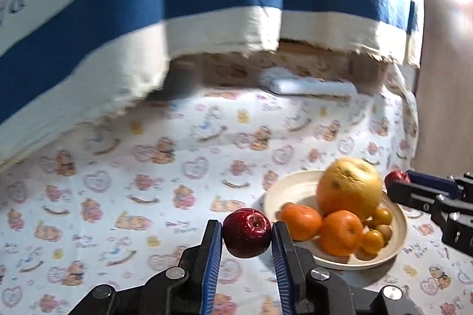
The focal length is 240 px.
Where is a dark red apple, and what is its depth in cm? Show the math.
Pixel: (247, 233)
Edges: (243, 207), (250, 257)
Apparent span = √((250 − 243)² + (257 − 207)²) = 50 px
True span ≈ 2.7 cm
Depth = focal length × true span ÷ apparent span = 240 × 2.7 ÷ 50 = 13.0 cm
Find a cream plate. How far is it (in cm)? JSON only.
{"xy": [398, 231], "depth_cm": 26.1}
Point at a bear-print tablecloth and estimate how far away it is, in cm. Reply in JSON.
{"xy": [106, 177], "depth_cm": 27.4}
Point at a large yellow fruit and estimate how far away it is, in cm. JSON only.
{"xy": [350, 187], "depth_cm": 26.2}
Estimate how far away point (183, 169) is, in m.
0.312
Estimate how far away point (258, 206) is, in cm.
33.8
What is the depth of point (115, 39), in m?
0.134
